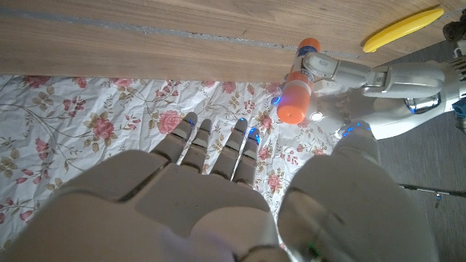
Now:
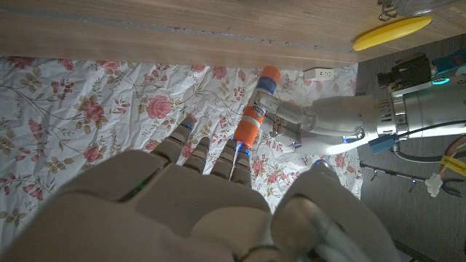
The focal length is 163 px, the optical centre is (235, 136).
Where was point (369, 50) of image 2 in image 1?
[376, 55]
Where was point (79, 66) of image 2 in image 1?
[92, 84]
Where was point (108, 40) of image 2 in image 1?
[124, 51]
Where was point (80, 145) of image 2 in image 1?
[87, 164]
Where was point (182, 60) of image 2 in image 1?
[193, 74]
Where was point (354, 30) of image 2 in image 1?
[366, 30]
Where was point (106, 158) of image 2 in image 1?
hidden
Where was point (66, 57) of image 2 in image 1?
[80, 75]
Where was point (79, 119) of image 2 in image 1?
[88, 137]
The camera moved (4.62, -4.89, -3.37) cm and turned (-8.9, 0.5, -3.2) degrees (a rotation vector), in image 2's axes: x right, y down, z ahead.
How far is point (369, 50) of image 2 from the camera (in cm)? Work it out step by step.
Same point in image 1: (376, 55)
Lens distortion: small, but non-square pixels can throw off triangulation
Estimated depth ≈ 59.0 cm
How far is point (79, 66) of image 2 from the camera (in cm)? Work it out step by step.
Same point in image 1: (92, 84)
Lens distortion: small, but non-square pixels can throw off triangulation
Estimated depth ≈ 49.3 cm
